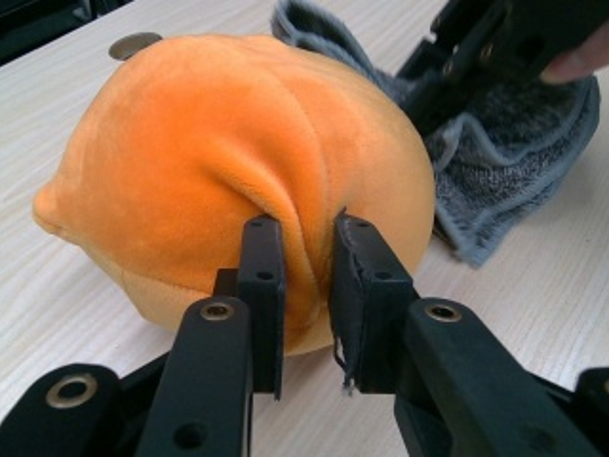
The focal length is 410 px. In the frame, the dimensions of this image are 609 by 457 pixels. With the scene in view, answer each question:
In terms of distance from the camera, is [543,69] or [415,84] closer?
[543,69]

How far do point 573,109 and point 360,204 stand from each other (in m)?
0.153

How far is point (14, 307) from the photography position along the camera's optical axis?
19.5 cm

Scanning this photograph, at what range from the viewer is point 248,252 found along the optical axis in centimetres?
8.4

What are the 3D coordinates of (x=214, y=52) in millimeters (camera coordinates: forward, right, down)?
(108, -24, -47)

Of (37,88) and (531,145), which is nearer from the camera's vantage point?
(531,145)

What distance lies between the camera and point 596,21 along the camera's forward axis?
0.438ft

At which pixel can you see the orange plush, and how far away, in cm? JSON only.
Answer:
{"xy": [229, 162], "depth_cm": 9.8}

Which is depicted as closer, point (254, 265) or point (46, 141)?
point (254, 265)

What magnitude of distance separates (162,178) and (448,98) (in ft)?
0.439

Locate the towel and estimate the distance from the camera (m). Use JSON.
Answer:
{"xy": [514, 143], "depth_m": 0.205}

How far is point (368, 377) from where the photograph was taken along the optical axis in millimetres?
83

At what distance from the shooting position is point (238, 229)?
10.6 cm

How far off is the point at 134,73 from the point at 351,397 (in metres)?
0.140

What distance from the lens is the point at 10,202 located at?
24.1 centimetres

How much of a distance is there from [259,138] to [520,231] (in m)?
0.172

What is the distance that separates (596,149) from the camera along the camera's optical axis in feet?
0.838

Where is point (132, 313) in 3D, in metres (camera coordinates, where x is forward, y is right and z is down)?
(0.192, -0.083, 0.041)

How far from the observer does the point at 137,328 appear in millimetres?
188
